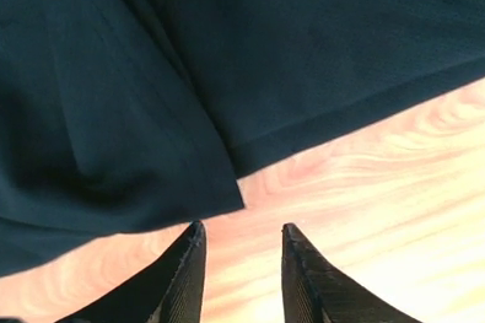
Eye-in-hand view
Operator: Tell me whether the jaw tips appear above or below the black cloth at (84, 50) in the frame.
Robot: below
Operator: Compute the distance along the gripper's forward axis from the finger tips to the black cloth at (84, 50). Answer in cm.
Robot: approx. 4.2 centimetres
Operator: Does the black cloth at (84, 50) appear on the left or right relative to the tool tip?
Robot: left
